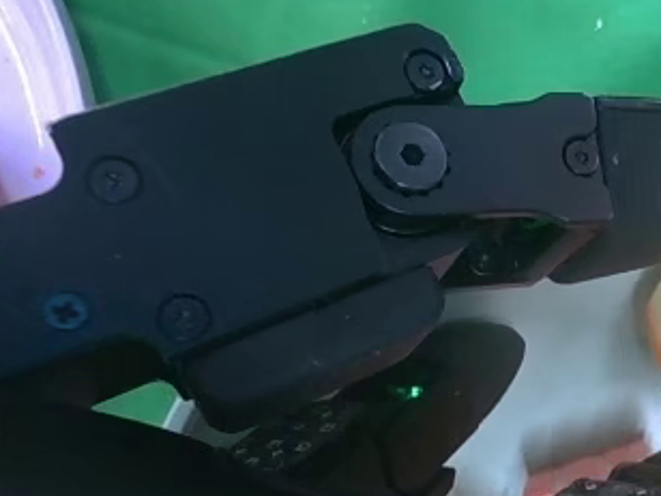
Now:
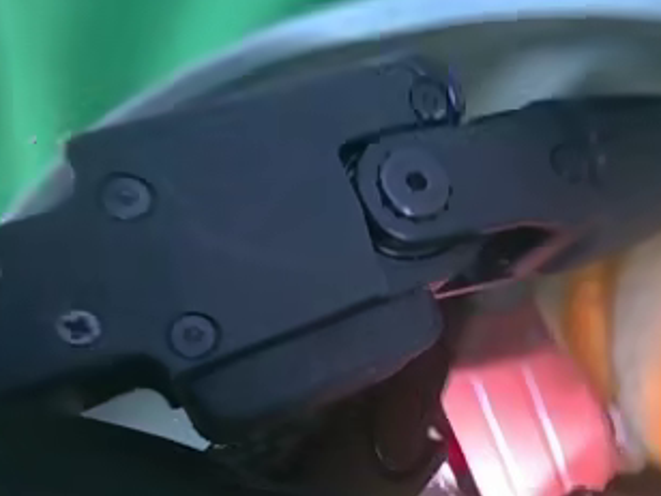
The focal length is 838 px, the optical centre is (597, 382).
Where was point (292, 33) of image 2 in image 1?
hidden
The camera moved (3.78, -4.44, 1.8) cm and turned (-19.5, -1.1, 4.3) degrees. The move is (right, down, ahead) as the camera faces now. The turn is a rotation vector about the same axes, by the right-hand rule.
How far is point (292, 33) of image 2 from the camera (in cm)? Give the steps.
In image 1: hidden, so can't triangulate
Depth by eye: about 12.4 cm
